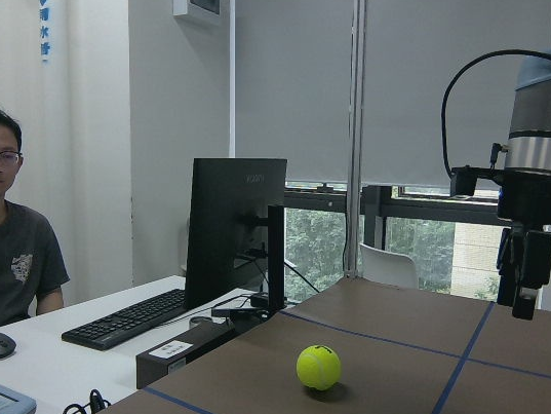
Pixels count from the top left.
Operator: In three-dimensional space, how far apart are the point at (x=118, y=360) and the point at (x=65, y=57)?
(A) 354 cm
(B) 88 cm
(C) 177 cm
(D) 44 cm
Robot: C
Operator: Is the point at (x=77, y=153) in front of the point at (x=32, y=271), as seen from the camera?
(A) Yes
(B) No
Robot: B
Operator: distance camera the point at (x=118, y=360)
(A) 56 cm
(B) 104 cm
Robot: B
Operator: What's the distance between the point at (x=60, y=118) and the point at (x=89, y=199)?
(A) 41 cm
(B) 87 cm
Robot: A
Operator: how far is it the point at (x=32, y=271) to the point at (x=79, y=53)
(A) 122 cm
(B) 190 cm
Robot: A
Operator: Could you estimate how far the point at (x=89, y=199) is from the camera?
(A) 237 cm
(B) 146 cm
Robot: A
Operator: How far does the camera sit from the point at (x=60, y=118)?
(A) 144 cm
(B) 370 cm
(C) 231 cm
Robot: C
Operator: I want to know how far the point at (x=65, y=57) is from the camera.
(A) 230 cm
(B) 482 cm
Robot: A
